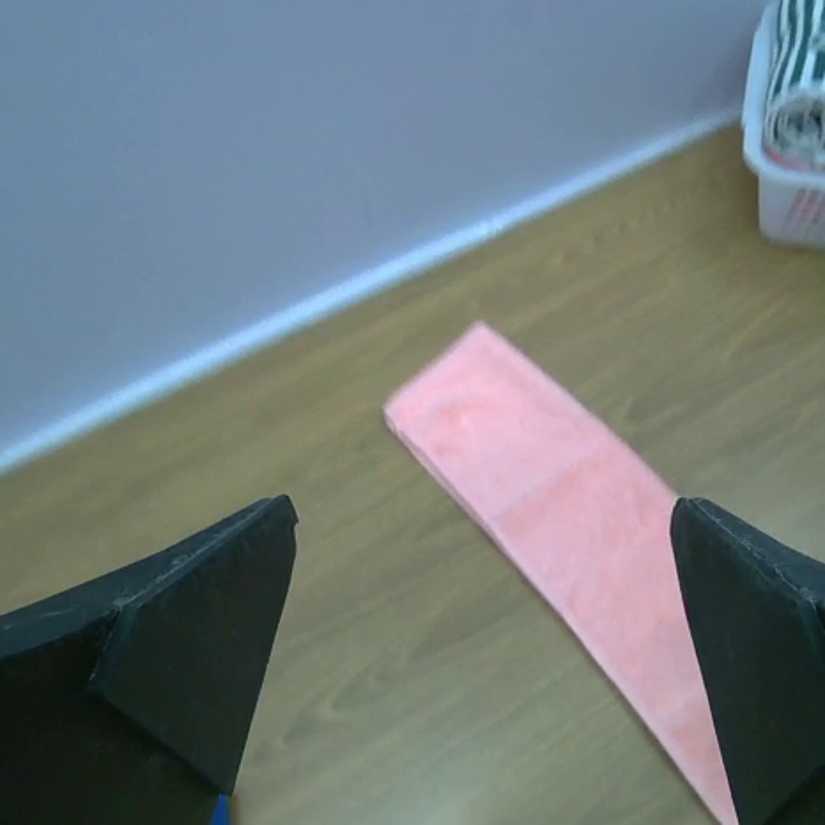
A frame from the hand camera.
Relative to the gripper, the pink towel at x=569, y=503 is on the right.
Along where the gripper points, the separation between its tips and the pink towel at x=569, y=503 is 8.1 inches.
